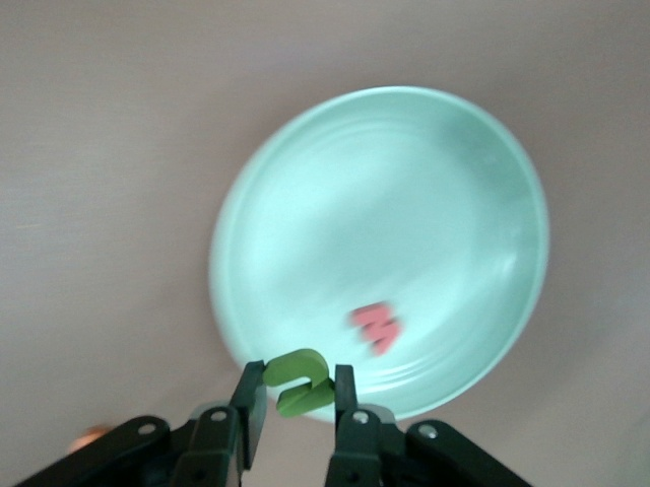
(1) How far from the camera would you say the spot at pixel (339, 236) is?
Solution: 9.3 in.
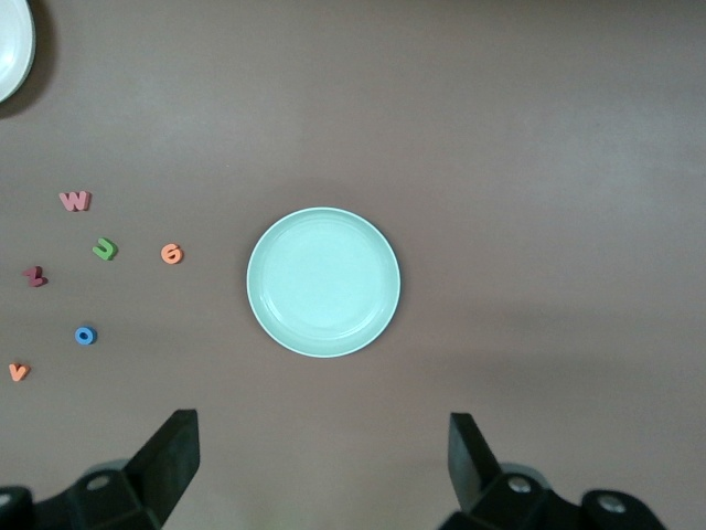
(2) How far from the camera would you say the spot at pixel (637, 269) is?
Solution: 22.5 in.
